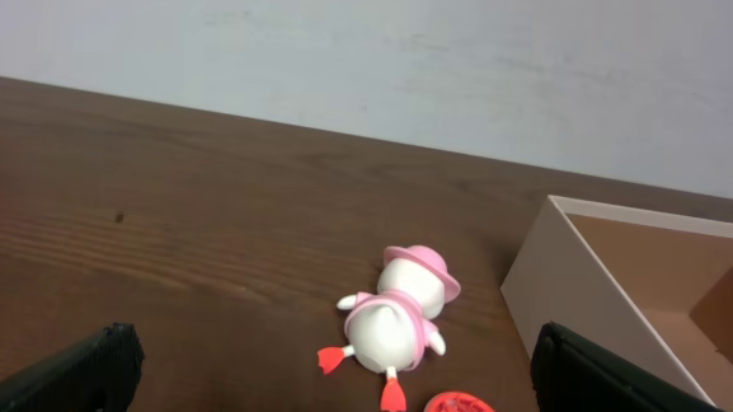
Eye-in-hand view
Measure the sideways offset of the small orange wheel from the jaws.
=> 0.077 m right
